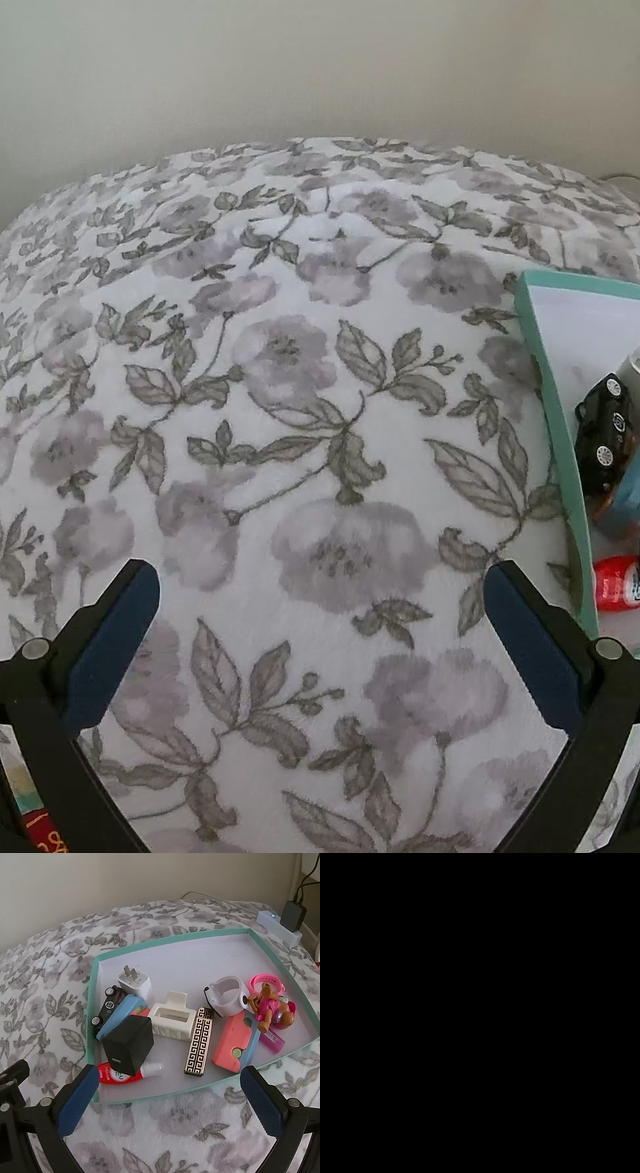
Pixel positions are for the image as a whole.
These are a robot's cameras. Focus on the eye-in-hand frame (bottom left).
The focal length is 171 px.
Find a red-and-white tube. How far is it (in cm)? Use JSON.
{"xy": [120, 1076], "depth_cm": 16.8}
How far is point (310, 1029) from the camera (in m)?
0.179
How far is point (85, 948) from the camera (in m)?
0.334
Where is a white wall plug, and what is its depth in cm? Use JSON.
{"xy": [135, 983], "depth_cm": 19.9}
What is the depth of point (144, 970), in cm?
26.5
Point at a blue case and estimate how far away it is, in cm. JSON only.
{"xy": [121, 1016], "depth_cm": 18.0}
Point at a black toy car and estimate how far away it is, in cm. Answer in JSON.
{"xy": [107, 1006], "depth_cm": 19.9}
